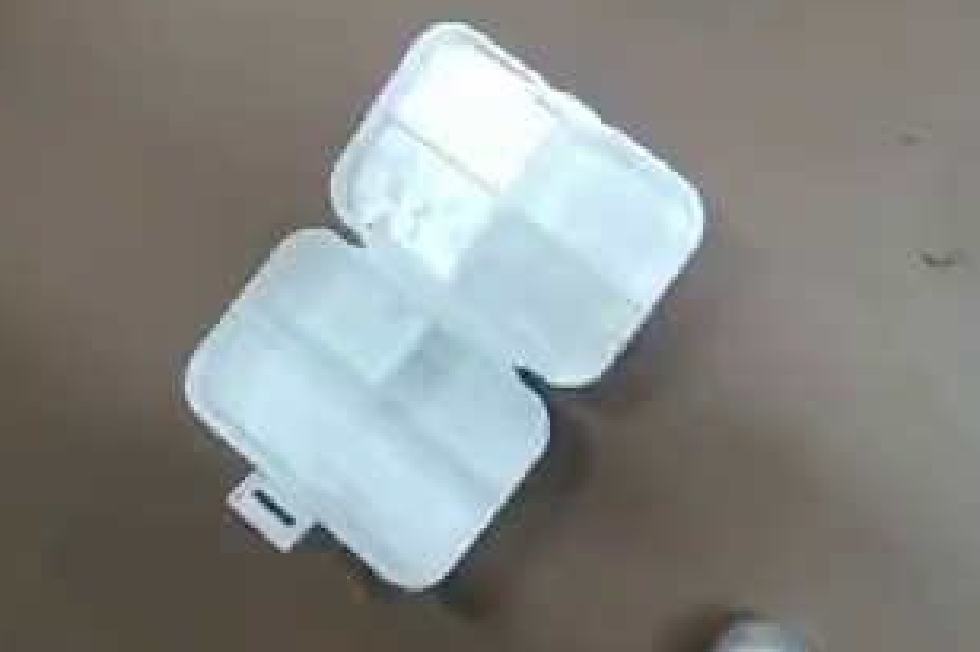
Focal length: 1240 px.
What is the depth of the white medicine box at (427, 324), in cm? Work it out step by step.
Actual size ≈ 16.4 cm
Endpoints: (273, 542), (583, 107)
Size in pixels = √((583 − 273)² + (542 − 107)²) = 534 px
Depth = focal length × actual size / size in pixels = 1240 × 16.4 / 534 = 38.1 cm
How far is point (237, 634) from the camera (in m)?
0.423
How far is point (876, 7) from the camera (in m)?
0.374
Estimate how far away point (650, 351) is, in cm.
38.9
